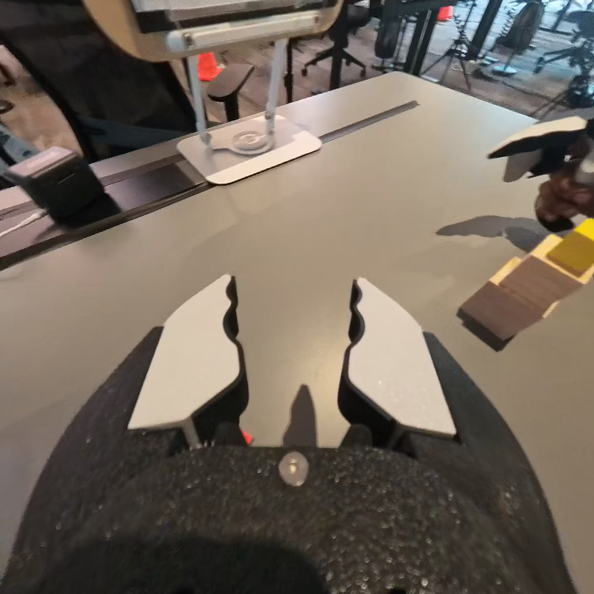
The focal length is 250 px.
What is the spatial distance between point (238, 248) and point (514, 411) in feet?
1.07

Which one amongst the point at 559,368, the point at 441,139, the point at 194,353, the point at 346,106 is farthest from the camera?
the point at 346,106

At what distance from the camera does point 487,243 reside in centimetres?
33.1

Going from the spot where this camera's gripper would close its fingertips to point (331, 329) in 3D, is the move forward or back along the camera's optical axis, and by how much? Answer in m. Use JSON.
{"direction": "forward", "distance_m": 0.113}

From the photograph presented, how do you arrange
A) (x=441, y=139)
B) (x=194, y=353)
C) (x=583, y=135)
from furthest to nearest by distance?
(x=441, y=139)
(x=583, y=135)
(x=194, y=353)

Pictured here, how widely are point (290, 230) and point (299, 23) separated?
10.52 inches

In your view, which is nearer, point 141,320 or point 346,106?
point 141,320

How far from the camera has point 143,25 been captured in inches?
9.95

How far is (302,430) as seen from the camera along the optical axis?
20.6 cm

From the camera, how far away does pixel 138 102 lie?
68.3 cm

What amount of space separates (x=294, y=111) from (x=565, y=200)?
1.636 feet

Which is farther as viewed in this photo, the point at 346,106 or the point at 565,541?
the point at 346,106

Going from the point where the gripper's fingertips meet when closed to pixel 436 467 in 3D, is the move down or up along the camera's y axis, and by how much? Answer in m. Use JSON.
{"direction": "down", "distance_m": 0.047}

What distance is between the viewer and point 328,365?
9.31 inches

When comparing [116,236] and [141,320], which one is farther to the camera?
[116,236]

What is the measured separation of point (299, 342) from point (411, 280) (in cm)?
15.5

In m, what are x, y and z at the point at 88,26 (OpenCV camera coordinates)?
(-0.448, -0.581, 0.535)

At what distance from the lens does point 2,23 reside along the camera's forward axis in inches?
22.11

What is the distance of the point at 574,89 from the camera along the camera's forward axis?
238.9cm

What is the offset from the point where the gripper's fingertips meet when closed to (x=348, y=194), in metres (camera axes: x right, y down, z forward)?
(0.079, -0.148, 0.239)

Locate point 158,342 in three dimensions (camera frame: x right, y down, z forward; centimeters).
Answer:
(-4.6, 1.5, 8.3)

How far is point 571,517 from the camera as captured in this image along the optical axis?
17.9 centimetres

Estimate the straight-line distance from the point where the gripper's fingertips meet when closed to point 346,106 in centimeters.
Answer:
59.9

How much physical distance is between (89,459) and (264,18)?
0.46 m

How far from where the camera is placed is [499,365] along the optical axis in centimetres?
24.0

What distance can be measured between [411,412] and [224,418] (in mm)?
50

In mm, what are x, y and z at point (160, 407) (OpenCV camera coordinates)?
(-35, 28, 63)
